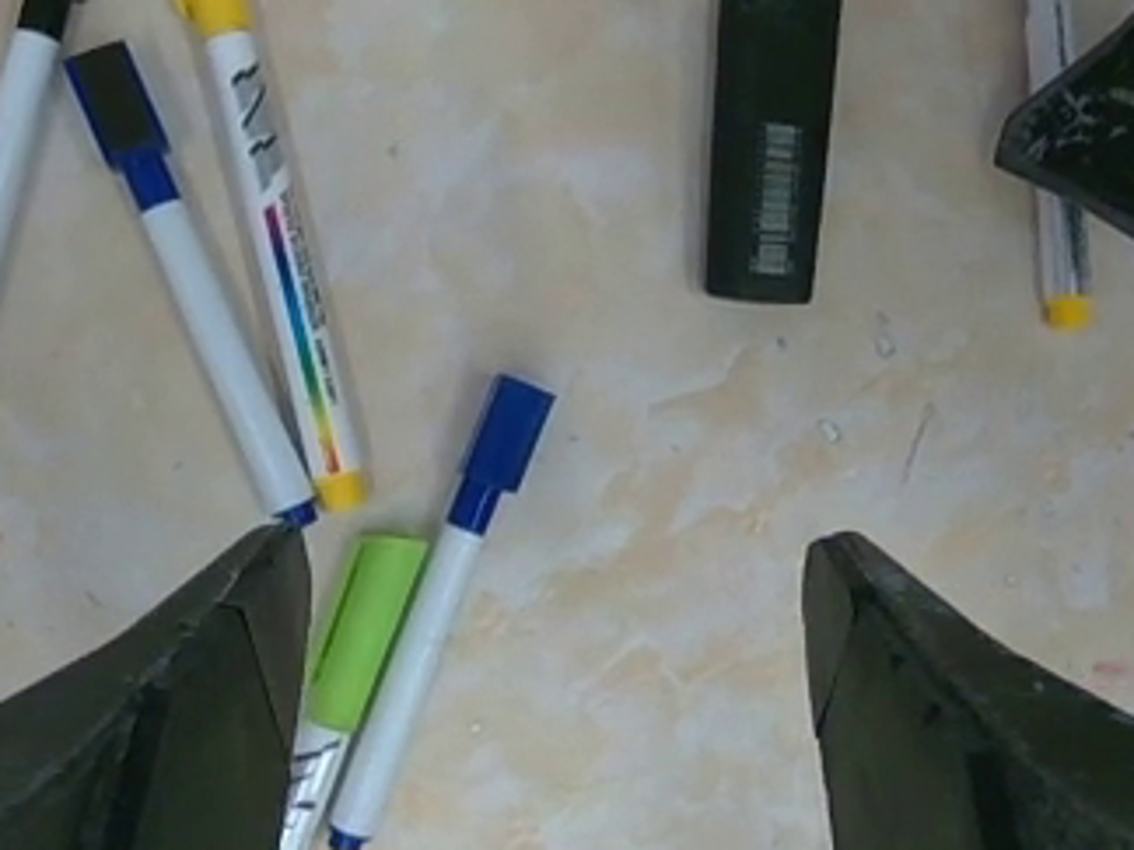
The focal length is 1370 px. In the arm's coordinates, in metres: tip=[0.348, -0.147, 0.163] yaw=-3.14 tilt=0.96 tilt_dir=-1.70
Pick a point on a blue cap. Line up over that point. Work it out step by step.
Blue cap: pixel (516, 411)
Going straight down, the gripper lands at: (448, 540)
Offset right in the picture ≈ 0.013 m
Offset up in the picture ≈ 0.027 m
Picture right, in the arm's axes = (cos(yaw), sin(yaw)) = (cos(-3.14), sin(-3.14)) = (-1.000, -0.002)
Picture up, in the arm's axes = (-sin(yaw), cos(yaw)) = (0.002, -1.000)
Move = offset right × picture right + offset up × picture up = 0.013 × (-1.000, -0.002) + 0.027 × (0.002, -1.000) = (-0.013, -0.027) m
Target = tip + move = (0.348, -0.147) + (-0.013, -0.027) = (0.335, -0.174) m
Distance to move = √((-0.013)² + (-0.027)²) = 0.030 m
Lined up before the move (within 0.02 m)? 0.030 ≥ 0.02, so no
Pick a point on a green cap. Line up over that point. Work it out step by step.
Green cap: pixel (383, 568)
Going straight down, the gripper lands at: (448, 540)
Offset right in the picture ≈ -0.014 m
Offset up in the picture ≈ -0.005 m
Picture right, in the arm's axes = (cos(yaw), sin(yaw)) = (cos(-3.14), sin(-3.14)) = (-1.000, -0.002)
Picture up, in the arm's axes = (-sin(yaw), cos(yaw)) = (0.002, -1.000)
Move = offset right × picture right + offset up × picture up = -0.014 × (-1.000, -0.002) + (-0.005) × (0.002, -1.000) = (0.014, 0.005) m
Target = tip + move = (0.348, -0.147) + (0.014, 0.005) = (0.362, -0.142) m
Distance to move = √(0.014² + 0.005²) = 0.015 m
Lined up before the move (within 0.02 m)? 0.015 < 0.02, so yes
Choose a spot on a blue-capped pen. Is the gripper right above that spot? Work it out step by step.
Blue-capped pen: pixel (110, 92)
Going straight down, the gripper lands at: (448, 540)
Offset right in the picture ≈ -0.068 m
Offset up in the picture ≈ 0.088 m
Picture right, in the arm's axes = (cos(yaw), sin(yaw)) = (cos(-3.14), sin(-3.14)) = (-1.000, -0.002)
Picture up, in the arm's axes = (-sin(yaw), cos(yaw)) = (0.002, -1.000)
Move = offset right × picture right + offset up × picture up = -0.068 × (-1.000, -0.002) + 0.088 × (0.002, -1.000) = (0.068, -0.088) m
Target = tip + move = (0.348, -0.147) + (0.068, -0.088) = (0.416, -0.235) m
Distance to move = √(0.068² + (-0.088)²) = 0.111 m
Lined up (within 0.02 m)? 0.111 ≥ 0.02, so no
